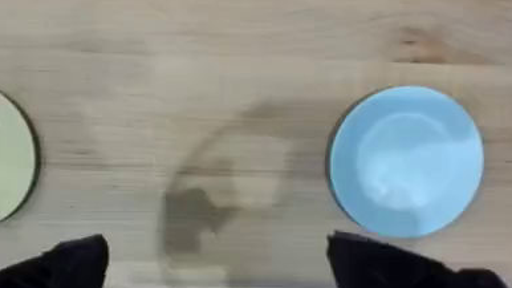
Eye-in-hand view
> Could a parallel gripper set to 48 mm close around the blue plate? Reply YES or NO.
NO
